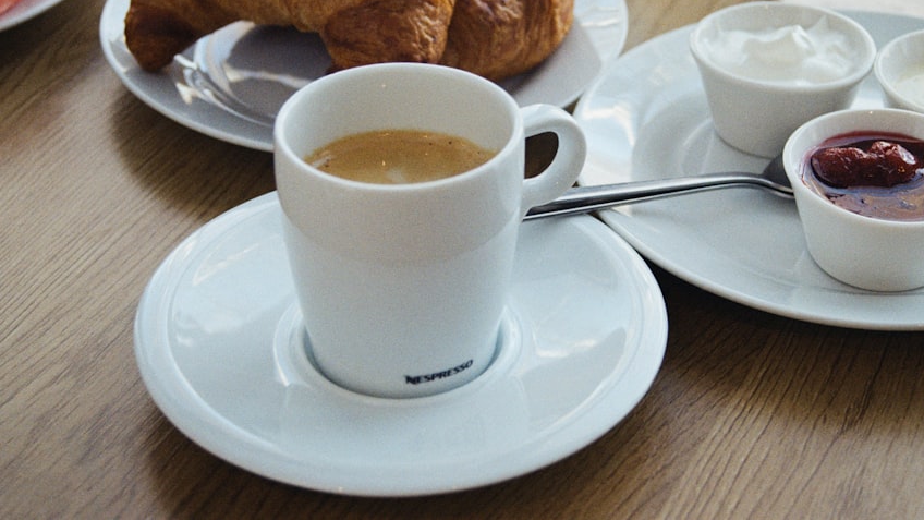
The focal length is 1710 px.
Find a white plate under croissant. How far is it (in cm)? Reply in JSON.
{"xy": [274, 72], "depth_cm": 62.1}
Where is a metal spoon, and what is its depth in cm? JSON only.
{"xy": [661, 190], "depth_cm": 52.6}
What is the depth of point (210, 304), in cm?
46.8
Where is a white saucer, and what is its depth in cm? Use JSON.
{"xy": [397, 442], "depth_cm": 43.2}
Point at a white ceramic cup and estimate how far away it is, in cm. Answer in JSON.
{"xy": [411, 237], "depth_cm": 42.5}
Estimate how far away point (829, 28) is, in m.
0.605
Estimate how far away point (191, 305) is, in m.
0.465
